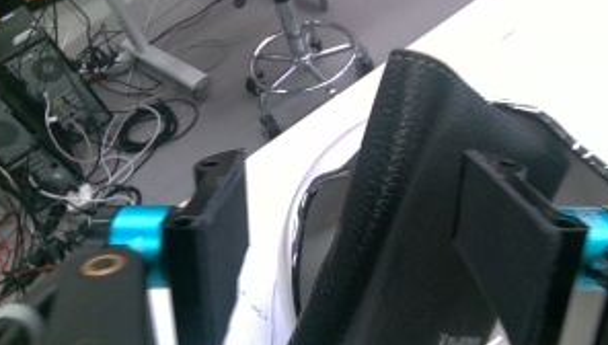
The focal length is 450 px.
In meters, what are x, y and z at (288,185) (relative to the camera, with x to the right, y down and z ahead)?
(-0.011, 0.010, 0.323)

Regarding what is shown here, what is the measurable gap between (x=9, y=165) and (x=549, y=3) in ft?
4.30

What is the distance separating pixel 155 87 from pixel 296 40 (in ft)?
1.95

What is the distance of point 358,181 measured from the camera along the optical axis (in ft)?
0.41

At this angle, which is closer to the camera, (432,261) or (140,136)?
(432,261)

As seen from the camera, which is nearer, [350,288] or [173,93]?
[350,288]

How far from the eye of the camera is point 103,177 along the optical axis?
132.5 centimetres

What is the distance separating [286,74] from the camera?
4.190ft

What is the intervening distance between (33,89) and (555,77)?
141.1 cm

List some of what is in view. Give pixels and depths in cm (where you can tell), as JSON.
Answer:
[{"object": "pouch", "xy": [413, 233], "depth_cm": 13.5}, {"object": "dish", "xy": [321, 212]}]

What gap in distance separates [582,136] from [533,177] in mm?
145

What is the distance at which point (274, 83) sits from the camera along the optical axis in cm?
137.1

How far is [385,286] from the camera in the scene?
0.435ft

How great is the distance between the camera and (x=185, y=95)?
58.93 inches

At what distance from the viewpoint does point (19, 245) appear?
124.6 centimetres

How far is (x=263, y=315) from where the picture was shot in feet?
0.80

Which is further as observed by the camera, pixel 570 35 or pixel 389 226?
pixel 570 35

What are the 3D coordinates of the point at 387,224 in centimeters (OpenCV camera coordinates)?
(2.4, 1.5, 12.6)
